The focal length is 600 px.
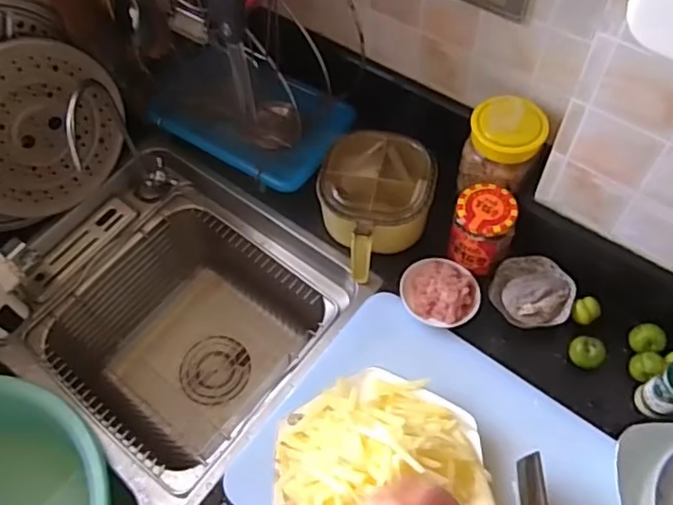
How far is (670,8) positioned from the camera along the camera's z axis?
14.59 inches

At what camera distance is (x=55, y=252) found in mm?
830

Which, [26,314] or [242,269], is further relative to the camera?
[242,269]

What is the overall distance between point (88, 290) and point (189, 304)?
0.568ft

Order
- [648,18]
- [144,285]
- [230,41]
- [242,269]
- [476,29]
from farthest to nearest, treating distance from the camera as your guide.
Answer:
1. [242,269]
2. [144,285]
3. [476,29]
4. [230,41]
5. [648,18]

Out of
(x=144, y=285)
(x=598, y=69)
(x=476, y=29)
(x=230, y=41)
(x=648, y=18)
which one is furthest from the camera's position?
(x=144, y=285)

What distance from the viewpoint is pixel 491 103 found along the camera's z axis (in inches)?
25.40

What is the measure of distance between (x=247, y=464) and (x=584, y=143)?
0.483m

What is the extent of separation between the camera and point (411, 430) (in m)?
0.579

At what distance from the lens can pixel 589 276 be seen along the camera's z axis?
0.709 meters

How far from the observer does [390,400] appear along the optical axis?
24.87 inches

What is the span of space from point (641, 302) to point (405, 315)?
0.273 metres

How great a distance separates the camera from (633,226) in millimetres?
630

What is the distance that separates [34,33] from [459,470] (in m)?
0.696

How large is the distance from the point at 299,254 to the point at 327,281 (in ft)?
0.192

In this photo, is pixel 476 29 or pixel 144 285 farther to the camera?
pixel 144 285

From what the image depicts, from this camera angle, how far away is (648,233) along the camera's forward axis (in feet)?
2.050

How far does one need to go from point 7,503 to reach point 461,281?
720 millimetres

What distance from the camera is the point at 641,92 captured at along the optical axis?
0.511m

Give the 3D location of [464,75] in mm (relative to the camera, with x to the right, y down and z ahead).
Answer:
(155, -215, 733)

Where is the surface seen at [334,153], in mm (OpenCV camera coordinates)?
(-3, -128, 783)

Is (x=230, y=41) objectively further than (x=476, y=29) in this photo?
No

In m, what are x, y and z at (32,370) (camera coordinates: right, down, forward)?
(-0.388, 0.150, 0.769)
